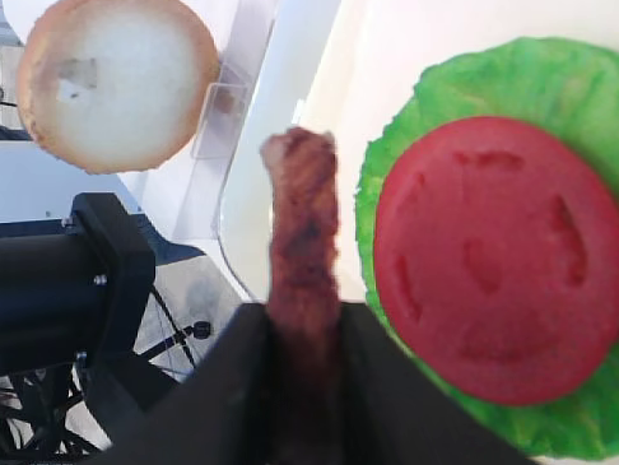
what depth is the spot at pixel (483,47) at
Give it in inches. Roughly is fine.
8 in
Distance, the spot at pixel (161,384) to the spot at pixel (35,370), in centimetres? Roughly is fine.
9 cm
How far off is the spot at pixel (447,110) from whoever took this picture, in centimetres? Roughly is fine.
20 cm
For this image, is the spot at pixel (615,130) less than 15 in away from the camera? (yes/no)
yes
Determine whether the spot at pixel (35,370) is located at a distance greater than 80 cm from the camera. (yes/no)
no
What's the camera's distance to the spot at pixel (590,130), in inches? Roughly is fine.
6 in
